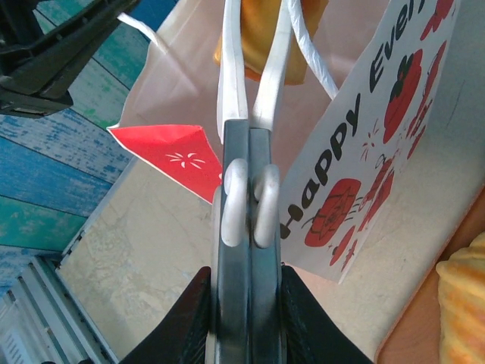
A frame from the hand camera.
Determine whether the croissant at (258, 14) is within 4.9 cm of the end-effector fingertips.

No.

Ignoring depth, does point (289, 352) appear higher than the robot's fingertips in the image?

No.

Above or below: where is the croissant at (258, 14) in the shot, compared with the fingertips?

Above.

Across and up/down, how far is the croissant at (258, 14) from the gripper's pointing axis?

Right 0.4 cm, up 7.7 cm.

